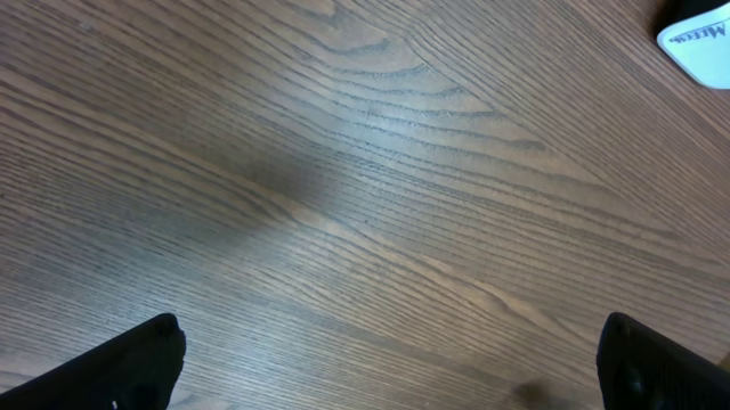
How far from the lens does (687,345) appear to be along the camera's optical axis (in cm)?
39.5

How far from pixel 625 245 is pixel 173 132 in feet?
1.246

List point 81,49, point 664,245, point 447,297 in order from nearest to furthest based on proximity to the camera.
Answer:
1. point 81,49
2. point 447,297
3. point 664,245

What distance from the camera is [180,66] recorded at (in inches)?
8.45

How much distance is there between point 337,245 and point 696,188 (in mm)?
340

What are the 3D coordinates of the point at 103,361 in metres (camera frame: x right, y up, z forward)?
(-0.049, -0.029, 0.068)

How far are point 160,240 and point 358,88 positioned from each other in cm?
16.1

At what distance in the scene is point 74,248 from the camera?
0.224 metres

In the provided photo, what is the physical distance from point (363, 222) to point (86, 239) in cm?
17.5

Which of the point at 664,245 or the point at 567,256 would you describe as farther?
the point at 664,245

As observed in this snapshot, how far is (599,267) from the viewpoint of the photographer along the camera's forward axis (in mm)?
335

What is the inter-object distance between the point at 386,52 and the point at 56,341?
0.926ft

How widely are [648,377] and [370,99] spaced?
210 mm

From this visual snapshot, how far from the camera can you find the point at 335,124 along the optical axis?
0.245 m

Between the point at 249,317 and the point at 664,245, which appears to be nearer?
the point at 249,317

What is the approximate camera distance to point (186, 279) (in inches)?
9.66

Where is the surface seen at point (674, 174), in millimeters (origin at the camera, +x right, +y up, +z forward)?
(277, 28, 330)

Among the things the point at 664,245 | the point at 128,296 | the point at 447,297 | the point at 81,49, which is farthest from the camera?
the point at 664,245

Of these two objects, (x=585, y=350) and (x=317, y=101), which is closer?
(x=317, y=101)

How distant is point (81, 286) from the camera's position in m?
0.230

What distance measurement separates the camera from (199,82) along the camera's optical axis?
0.219 m

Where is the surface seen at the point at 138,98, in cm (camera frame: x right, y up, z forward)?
(-13.3, 6.3, 21.3)

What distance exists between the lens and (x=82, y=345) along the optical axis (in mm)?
239
